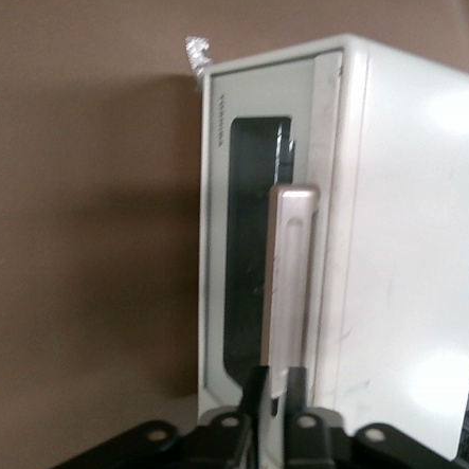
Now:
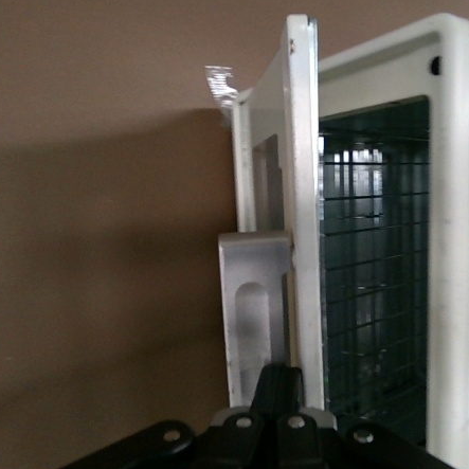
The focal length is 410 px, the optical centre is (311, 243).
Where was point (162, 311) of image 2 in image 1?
[131, 243]
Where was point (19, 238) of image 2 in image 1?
[15, 167]
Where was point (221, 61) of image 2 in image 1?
[201, 33]
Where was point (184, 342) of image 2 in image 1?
[148, 271]
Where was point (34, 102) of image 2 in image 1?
[34, 55]
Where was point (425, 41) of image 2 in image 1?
[335, 53]
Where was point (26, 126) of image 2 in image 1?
[27, 75]
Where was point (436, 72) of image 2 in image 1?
[340, 77]
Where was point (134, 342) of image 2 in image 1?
[105, 265]
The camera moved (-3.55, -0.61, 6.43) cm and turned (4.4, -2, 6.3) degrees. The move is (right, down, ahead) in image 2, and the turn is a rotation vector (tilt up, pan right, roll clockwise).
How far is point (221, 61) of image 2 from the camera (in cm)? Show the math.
Match in image 1: (201, 33)
Lens distortion: small
Corrected for the turn = (201, 33) rotated by (-4.4, 2, -6.3) degrees = (200, 85)
Disparity in y = 85 - 61 = 24 px
Pixels from centre = 85 - 243 = -158 px
Depth = (focal length * move down - pixels from centre * move ahead) / disparity = (410 * (-0.61) - (-158) * 6.43) / 24 = (-250.1 - (-1015.94)) / 24 = 765.84 / 24 = 31.9 cm
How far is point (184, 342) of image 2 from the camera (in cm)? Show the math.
Match in image 1: (148, 271)
Lens distortion: small
Corrected for the turn = (148, 271) rotated by (-4.4, 2, -6.3) degrees = (169, 319)
Disparity in y = 319 - 342 = -23 px
Pixels from centre = 319 - 243 = 76 px
Depth = (focal length * move down - pixels from centre * move ahead) / disparity = (410 * (-0.61) - 76 * 6.43) / (-23) = (-250.1 - 488.68) / (-23) = -738.78 / (-23) = 32.1 cm
